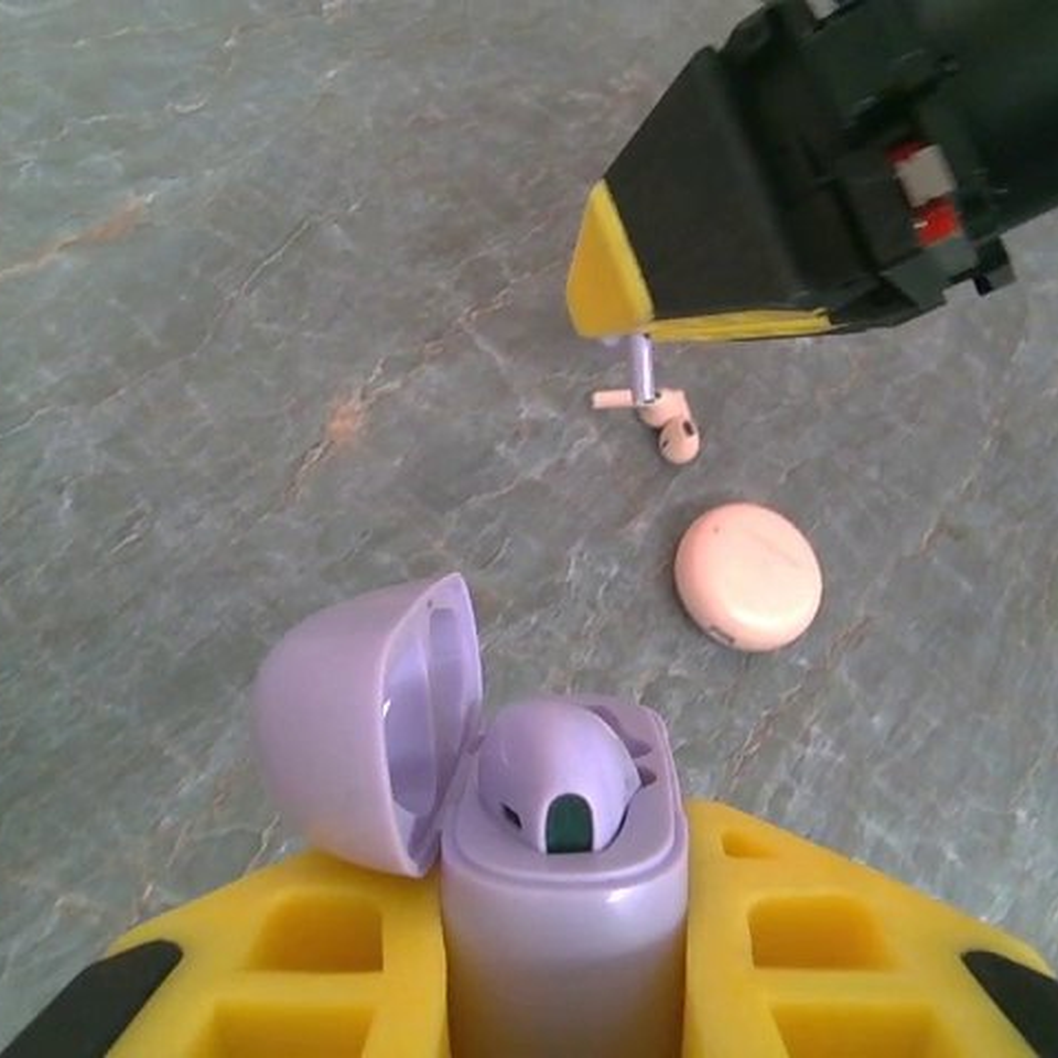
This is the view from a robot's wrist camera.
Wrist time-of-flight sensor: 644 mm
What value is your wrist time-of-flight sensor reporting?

My wrist time-of-flight sensor is reporting 644 mm.

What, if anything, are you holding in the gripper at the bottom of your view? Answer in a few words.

An open lilac earbud case

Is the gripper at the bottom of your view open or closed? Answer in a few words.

Closed around an object

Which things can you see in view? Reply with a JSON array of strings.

["open lilac earbud case", "lilac earbud in the case", "peach earbuds", "round peach case", "yellow gripper fingers", "second black and yellow gripper", "grey marbled surface"]

Could you estimate how far the disc seen at (748, 576) is from the camera? Tell me briefly.

Depth: 10.7 inches.

What is the depth value of the lilac case seen at (556, 904)? Tell me briefly.

Roughly 2.4 inches from the viewpoint.

How wide does the hand have to open to take the disc seen at (748, 576)? Tell me briefly.

1.9 inches wide.

